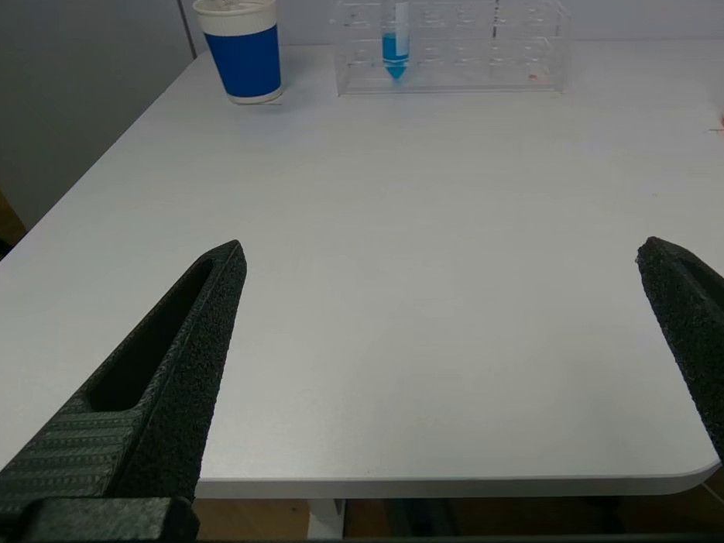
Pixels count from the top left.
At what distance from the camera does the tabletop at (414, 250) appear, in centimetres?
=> It's about 33.4 centimetres away.
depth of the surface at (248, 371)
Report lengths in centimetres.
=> Its depth is about 27.3 centimetres.
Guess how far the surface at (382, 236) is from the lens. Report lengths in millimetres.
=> Maybe 348 millimetres.
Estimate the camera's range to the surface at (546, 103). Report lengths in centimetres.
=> Estimated at 48.9 centimetres.
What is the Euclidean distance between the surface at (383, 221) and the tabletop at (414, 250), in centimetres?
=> About 4.0 centimetres, straight-line.
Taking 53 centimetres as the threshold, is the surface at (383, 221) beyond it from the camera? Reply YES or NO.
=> NO
